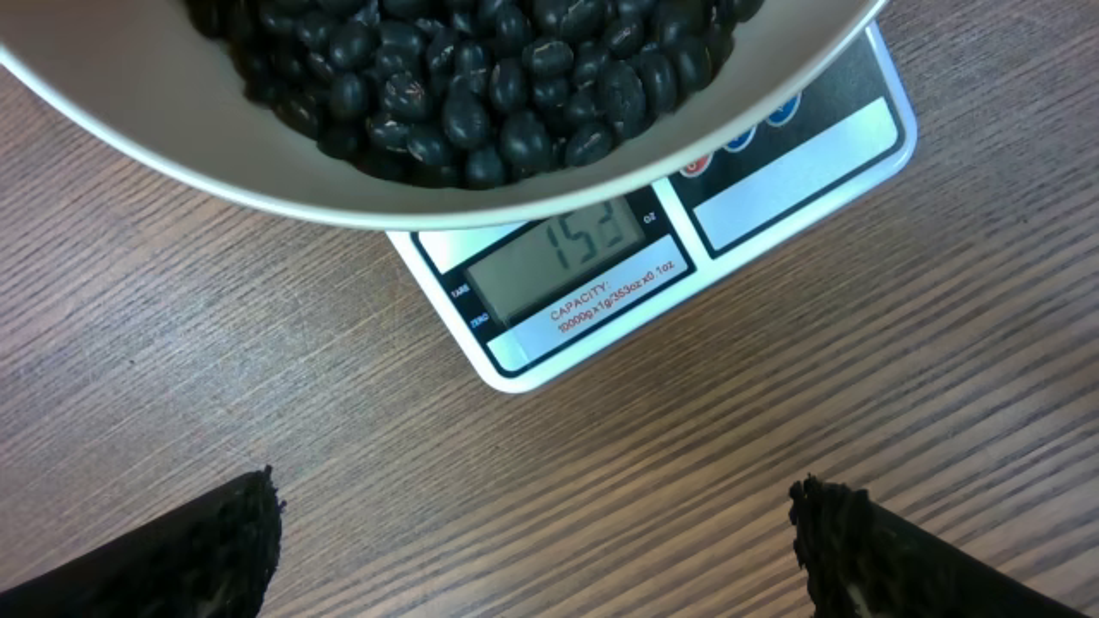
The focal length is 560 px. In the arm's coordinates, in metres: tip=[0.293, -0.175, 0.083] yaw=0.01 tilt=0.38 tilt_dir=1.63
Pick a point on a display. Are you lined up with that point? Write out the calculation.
Display: pixel (543, 263)
Spot straight below the gripper: (554, 388)
Gap right in the image: about -0.004 m
Gap up in the image: about 0.042 m
Image right, in the arm's axes = (cos(yaw), sin(yaw)) = (cos(0.01), sin(0.01)) = (1.000, 0.010)
Image up, in the arm's axes = (-sin(yaw), cos(yaw)) = (-0.010, 1.000)
Move = gap right * image right + gap up * image up = -0.004 * (1.000, 0.010) + 0.042 * (-0.010, 1.000) = (-0.004, 0.042) m
New position = tip + move = (0.293, -0.175) + (-0.004, 0.042) = (0.289, -0.133) m
Length of the move = sqrt((-0.004)^2 + 0.042^2) = 0.042 m
Lined up (within 0.02 m)? 0.042 >= 0.02, so no
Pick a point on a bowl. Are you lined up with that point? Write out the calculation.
Bowl: pixel (112, 57)
Spot straight below the gripper: (554, 388)
Gap right in the image: about -0.095 m
Gap up in the image: about 0.085 m
Image right, in the arm's axes = (cos(yaw), sin(yaw)) = (cos(0.01), sin(0.01)) = (1.000, 0.010)
Image up, in the arm's axes = (-sin(yaw), cos(yaw)) = (-0.010, 1.000)
Move = gap right * image right + gap up * image up = -0.095 * (1.000, 0.010) + 0.085 * (-0.010, 1.000) = (-0.096, 0.084) m
New position = tip + move = (0.293, -0.175) + (-0.096, 0.084) = (0.197, -0.091) m
Length of the move = sqrt((-0.096)^2 + 0.084^2) = 0.128 m
Lined up (within 0.02 m)? 0.128 >= 0.02, so no
